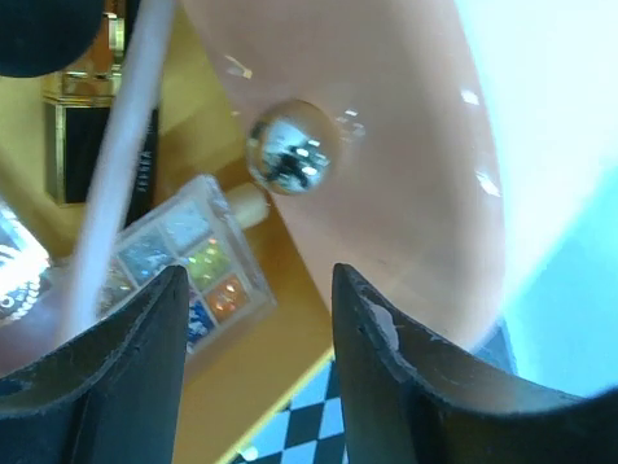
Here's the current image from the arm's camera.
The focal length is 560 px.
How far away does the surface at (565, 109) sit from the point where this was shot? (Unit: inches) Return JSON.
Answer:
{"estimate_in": 5.2}
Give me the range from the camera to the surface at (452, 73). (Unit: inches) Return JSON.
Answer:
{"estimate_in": 4.0}
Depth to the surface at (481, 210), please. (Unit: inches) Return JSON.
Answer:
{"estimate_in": 4.7}
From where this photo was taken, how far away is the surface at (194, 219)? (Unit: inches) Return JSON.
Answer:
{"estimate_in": 8.6}
